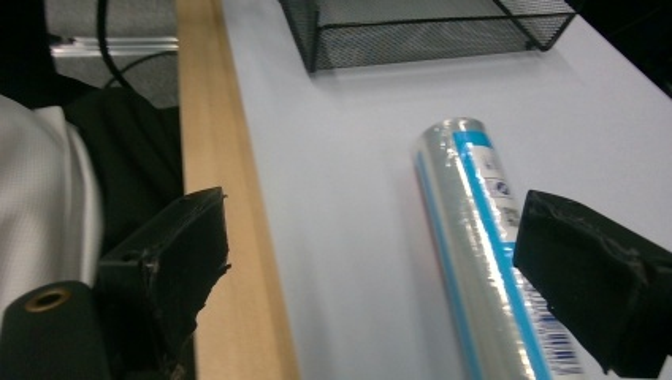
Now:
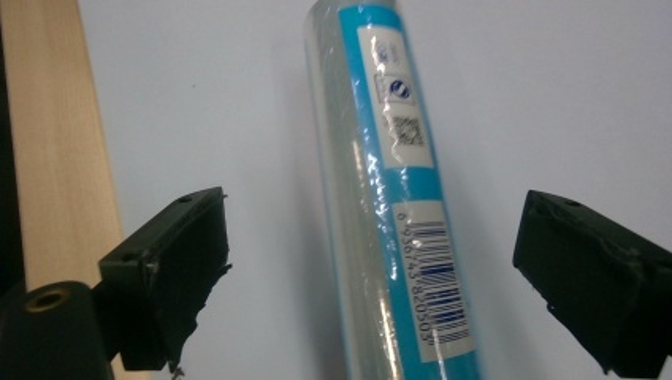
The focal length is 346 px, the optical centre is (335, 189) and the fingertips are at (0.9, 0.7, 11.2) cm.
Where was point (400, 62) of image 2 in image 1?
[499, 170]
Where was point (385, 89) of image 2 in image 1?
[494, 188]
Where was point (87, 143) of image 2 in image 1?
[241, 212]
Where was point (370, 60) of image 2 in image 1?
[480, 168]
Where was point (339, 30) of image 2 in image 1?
[453, 147]
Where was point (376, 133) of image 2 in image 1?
[489, 218]
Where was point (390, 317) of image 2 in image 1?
[522, 351]
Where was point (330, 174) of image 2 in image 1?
[449, 247]
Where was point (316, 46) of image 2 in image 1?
[433, 156]
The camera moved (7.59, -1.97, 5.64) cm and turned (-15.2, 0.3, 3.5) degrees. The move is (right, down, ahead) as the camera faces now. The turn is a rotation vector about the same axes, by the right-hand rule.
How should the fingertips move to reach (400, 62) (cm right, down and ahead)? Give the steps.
In image 1: (499, 170)
Lens distortion: small
Without the rotation = (499, 170) rotated by (15.2, -0.3, -3.5) degrees = (501, 64)
Shift in x = 501 - 400 = 101 px
Pixels from centre = 501 - 335 = 166 px
Depth = (focal length × move right - pixels from centre × move ahead) / shift = (346 × 7.59 - 166 × 5.64) / 101 = (2626.14 - 936.24) / 101 = 1689.9 / 101 = 16.7 cm
Right of the camera = (x - centre x) × depth / focal length = (400 - 335) × 16.7 / 346 = 3.1 cm
Down from the camera = (y - centre y) × depth / focal length = (62 - 189) × 16.7 / 346 = -6.1 cm
Offset = (right, down, depth) - fingertips = (3.1, -6.1, 16.7) - (0.9, 0.7, 11.2) = (2.2, -6.8, 5.5) cm
Between the fingers? no
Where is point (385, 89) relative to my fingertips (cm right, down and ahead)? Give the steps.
In image 1: (494, 188)
Lens distortion: small
Without the rotation = (494, 188) rotated by (15.2, -0.3, -3.5) degrees = (495, 84)
Shift in x = 495 - 385 = 110 px
Pixels from centre = 495 - 335 = 160 px
Depth = (focal length × move right - pixels from centre × move ahead) / shift = (346 × 7.59 - 160 × 5.64) / 110 = (2626.14 - 902.4) / 110 = 1723.74 / 110 = 15.7 cm
Right of the camera = (x - centre x) × depth / focal length = (385 - 335) × 15.7 / 346 = 2.3 cm
Down from the camera = (y - centre y) × depth / focal length = (89 - 189) × 15.7 / 346 = -4.5 cm
Offset = (right, down, depth) - fingertips = (2.3, -4.5, 15.7) - (0.9, 0.7, 11.2) = (1.4, -5.2, 4.5) cm
Between the fingers? no
